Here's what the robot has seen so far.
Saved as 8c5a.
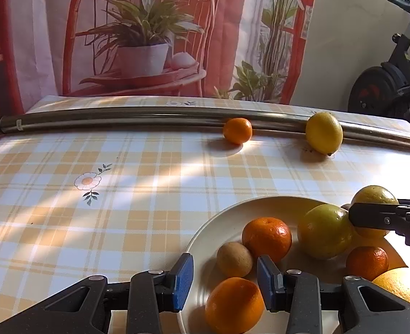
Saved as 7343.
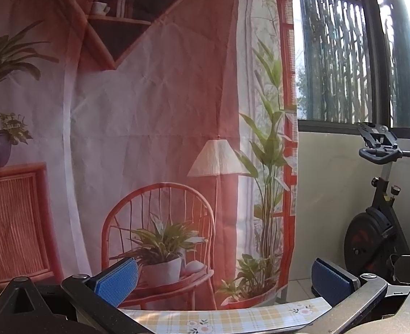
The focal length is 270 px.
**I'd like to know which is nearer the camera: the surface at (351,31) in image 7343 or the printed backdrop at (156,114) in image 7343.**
The printed backdrop at (156,114) in image 7343.

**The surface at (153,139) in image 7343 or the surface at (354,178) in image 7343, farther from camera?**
The surface at (354,178) in image 7343.

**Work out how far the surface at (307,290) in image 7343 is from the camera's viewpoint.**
~1.481 metres.

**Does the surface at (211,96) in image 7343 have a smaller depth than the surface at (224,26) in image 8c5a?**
No.

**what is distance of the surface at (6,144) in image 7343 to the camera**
~0.528 metres.

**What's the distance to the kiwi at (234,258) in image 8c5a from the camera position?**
~0.179 metres.

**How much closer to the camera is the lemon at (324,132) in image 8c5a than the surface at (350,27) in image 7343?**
1.289 metres.

